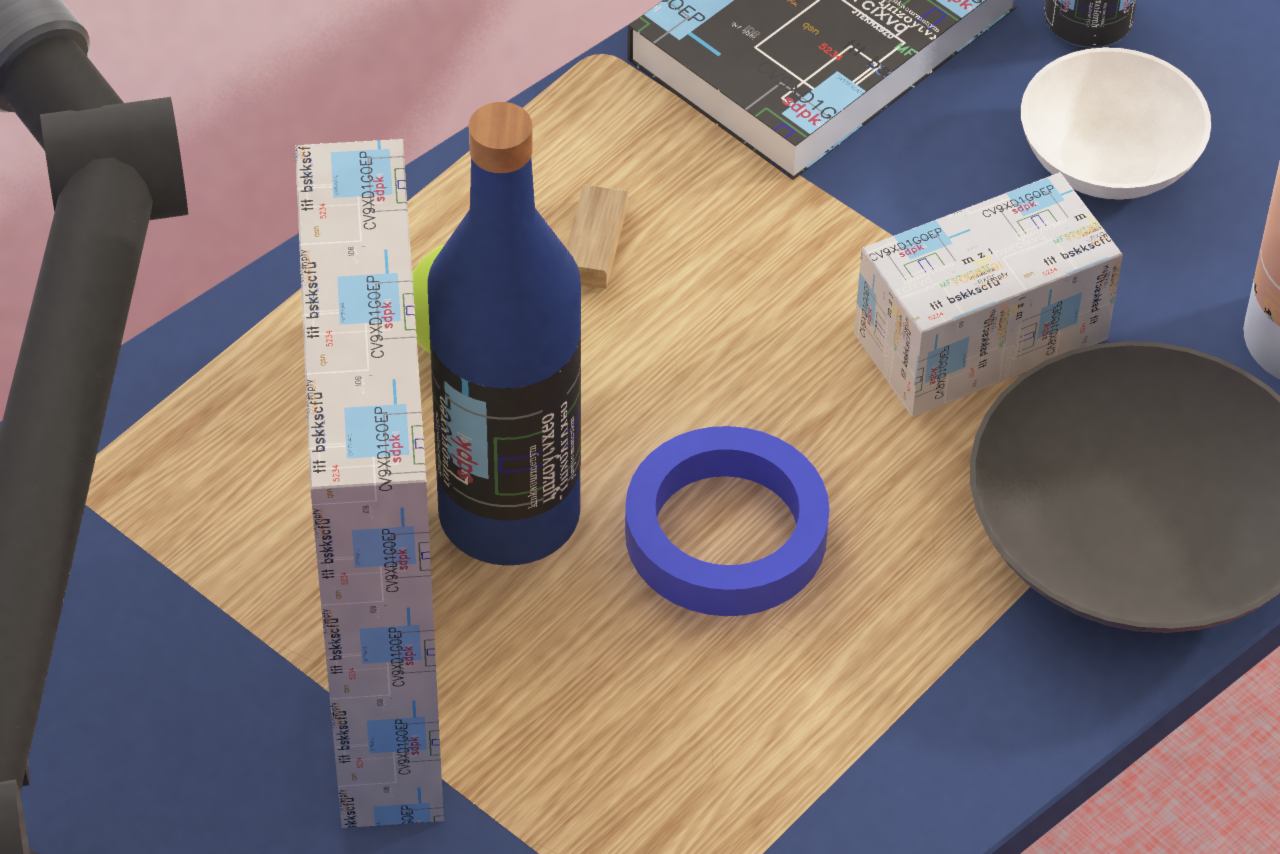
How much is the distance from the bottle seen at (505, 359) to the box seen at (369, 480)? Roughly is fine. Spell it out.
Answer: twenty centimetres
How far does the bottle seen at (505, 359) lie from the point of view of this shot? Roughly is fine. Spell it out.
Answer: one hundred eighty-five centimetres
Estimate depth: the point at (1119, 372). Roughly is fine. Spell it out.
Answer: two hundred three centimetres
Depth of the block seen at (597, 232) from the viewer? Roughly is fine. Spell it out.
Answer: two hundred eleven centimetres
Please compute the straight-line distance between the point at (632, 545) and the block seen at (597, 232). Roughly is fine. Spell it out.
Answer: twenty-two centimetres
How far off is the box seen at (369, 480) from whoever took this picture? Roughly is fine. Spell it out.
Answer: one hundred sixty-six centimetres
